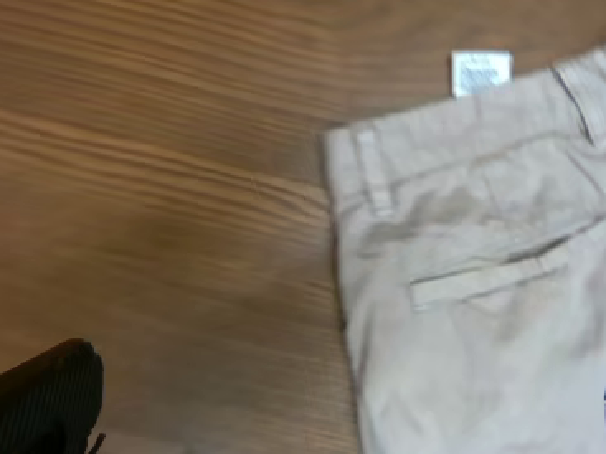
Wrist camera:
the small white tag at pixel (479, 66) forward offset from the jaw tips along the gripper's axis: 10 inches
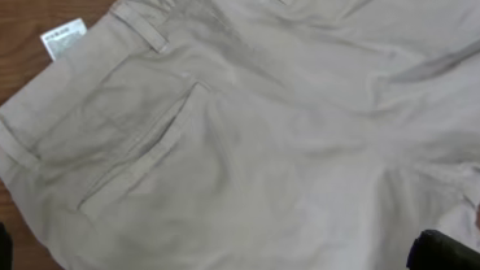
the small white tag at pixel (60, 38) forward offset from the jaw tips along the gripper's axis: 11 inches
